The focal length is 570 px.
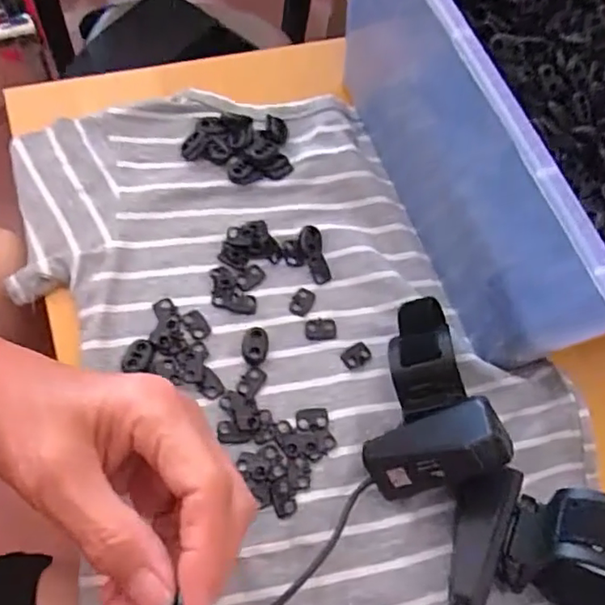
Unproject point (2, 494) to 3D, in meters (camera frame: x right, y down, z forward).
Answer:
(-0.430, 0.275, 0.810)

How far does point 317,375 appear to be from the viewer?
0.325 m

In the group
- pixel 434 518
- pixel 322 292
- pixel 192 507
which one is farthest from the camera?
pixel 322 292

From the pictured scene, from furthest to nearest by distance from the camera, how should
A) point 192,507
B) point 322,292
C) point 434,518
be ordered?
point 322,292, point 434,518, point 192,507

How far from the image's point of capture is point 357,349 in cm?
33.4

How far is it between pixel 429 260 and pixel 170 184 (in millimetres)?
174

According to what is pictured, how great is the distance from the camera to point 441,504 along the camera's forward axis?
30.5cm

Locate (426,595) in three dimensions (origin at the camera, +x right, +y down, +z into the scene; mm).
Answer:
(62, 147, 284)

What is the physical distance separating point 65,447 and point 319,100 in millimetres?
287

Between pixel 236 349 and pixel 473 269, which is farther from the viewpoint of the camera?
pixel 473 269

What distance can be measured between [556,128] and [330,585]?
30.4 cm

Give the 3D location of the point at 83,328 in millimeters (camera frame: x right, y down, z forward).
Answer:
(-123, 15, 319)

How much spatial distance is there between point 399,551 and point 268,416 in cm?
9.6

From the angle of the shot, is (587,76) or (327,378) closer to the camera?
(327,378)

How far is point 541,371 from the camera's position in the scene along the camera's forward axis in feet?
1.061

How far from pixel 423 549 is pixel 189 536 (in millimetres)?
149

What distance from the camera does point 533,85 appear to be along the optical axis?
1.191 ft

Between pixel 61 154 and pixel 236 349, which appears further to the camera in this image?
pixel 61 154

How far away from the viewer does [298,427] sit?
12.30 inches

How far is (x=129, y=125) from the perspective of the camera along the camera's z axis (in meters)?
0.376

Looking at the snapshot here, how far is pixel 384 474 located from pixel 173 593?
0.126 m

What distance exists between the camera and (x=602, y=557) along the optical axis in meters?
0.233

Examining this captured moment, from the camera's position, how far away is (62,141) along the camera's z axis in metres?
0.370
